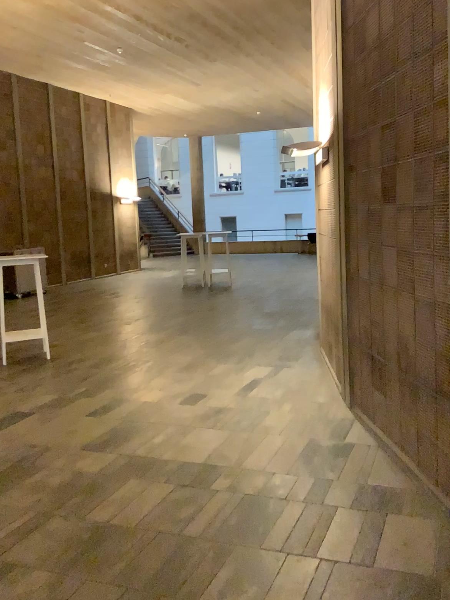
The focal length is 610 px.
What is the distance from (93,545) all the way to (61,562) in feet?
0.57

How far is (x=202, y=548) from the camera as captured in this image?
2.92m

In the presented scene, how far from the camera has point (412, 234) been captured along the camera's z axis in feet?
11.0

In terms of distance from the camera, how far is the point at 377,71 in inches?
147

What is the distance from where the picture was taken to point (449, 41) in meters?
2.68

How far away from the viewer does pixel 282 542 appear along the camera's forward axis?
2.94 meters

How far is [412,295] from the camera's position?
3.41 metres

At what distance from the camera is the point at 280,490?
348 centimetres

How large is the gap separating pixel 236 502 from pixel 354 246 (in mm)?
2046

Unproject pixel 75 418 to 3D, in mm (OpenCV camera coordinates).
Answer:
(-1143, 909, 4787)

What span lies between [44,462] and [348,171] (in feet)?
9.50

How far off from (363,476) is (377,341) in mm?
902

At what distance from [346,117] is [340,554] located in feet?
9.70

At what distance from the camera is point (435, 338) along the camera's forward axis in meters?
3.16

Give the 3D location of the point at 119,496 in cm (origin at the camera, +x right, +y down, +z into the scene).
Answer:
(-59, 109, 348)

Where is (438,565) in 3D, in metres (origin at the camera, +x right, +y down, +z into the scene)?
(0.92, 1.14, 2.68)

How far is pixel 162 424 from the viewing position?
15.0 feet
